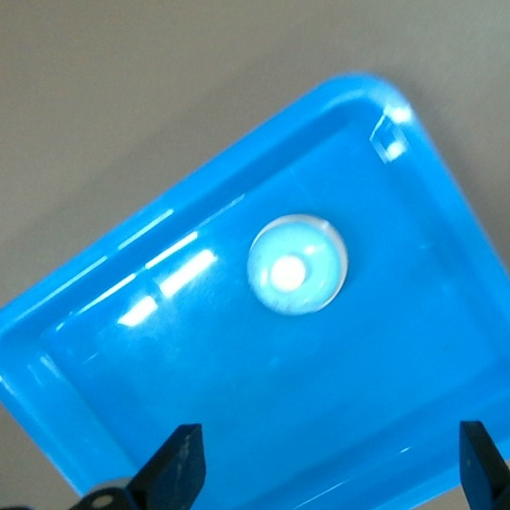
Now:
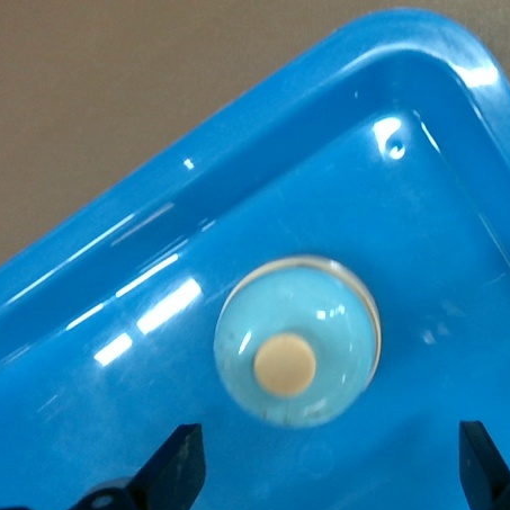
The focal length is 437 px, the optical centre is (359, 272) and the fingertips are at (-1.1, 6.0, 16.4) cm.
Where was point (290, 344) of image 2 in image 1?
[292, 261]
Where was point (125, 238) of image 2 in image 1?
[165, 225]
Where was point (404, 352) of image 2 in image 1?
[361, 273]
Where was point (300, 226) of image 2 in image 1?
[295, 197]
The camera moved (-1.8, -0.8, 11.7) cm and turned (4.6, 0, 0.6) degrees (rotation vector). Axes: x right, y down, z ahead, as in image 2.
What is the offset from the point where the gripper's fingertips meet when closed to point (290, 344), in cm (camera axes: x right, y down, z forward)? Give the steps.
Match in image 1: (292, 261)
Lens distortion: small
With the camera's turn undone = (292, 261) rotated by (-4.6, 0, -0.6) degrees = (292, 297)
Shift in y = 297 - 344 = -47 px
Pixels from centre = 297 - 272 = 25 px
Depth = (focal length × move down - pixels from centre × move ahead) / shift = (437 × (-0.8) - 25 × 11.7) / (-47) = (-349.6 - 292.5) / (-47) = -642.1 / (-47) = 13.7 cm
Right of the camera = (x - centre x) × depth / focal length = (290 - 359) × 13.7 / 437 = -2.2 cm
Down from the camera = (y - centre y) × depth / focal length = (344 - 272) × 13.7 / 437 = 2.3 cm
Offset = (right, down, depth) - fingertips = (-2.2, 2.3, 13.7) - (-1.1, 6.0, 16.4) = (-1.1, -3.7, -2.7) cm
Between the fingers? no
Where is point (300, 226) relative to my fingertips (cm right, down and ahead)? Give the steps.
Match in image 1: (295, 197)
Lens distortion: small
With the camera's turn undone = (295, 197) rotated by (-4.6, 0, -0.6) degrees = (295, 233)
Shift in y = 233 - 226 = 7 px, too small to triangulate
Depth by eye ≈ 17.9 cm
Right of the camera = (x - centre x) × depth / focal length = (300 - 359) × 17.9 / 437 = -2.4 cm
Down from the camera = (y - centre y) × depth / focal length = (226 - 272) × 17.9 / 437 = -1.9 cm
Offset = (right, down, depth) - fingertips = (-2.4, -1.9, 17.9) - (-1.1, 6.0, 16.4) = (-1.3, -7.9, 1.5) cm
Between the fingers? no
